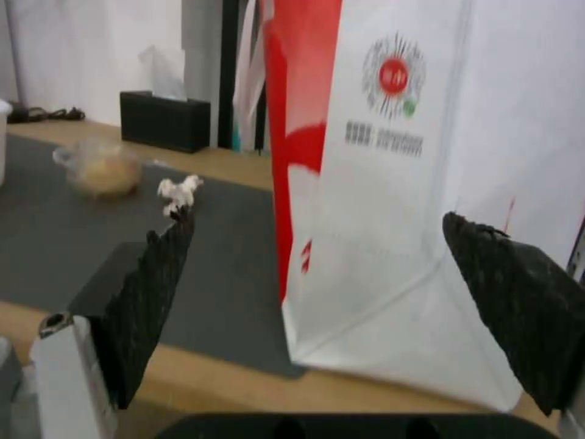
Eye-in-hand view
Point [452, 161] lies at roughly 21.8 centimetres from the camera.
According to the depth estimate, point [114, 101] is 90.7 centimetres from the camera.
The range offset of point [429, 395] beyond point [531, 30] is 6.7 centimetres.
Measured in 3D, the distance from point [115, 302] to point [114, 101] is 102.1 centimetres.
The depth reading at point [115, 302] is 7.4 centimetres.
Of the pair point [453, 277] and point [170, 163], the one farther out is point [170, 163].
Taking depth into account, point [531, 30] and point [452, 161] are 7.9 centimetres apart.
